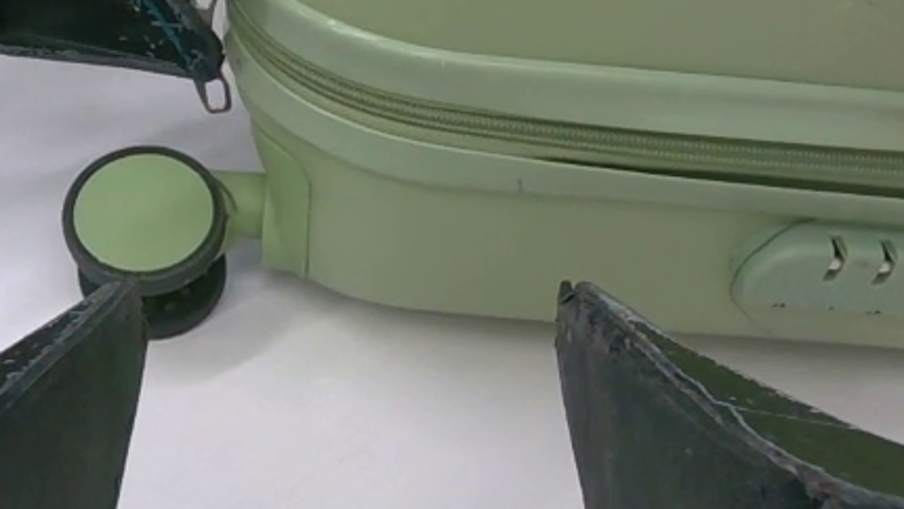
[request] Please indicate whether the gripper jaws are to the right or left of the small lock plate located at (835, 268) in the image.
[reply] left
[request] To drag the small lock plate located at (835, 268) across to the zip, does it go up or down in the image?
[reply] up
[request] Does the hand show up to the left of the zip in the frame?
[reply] yes
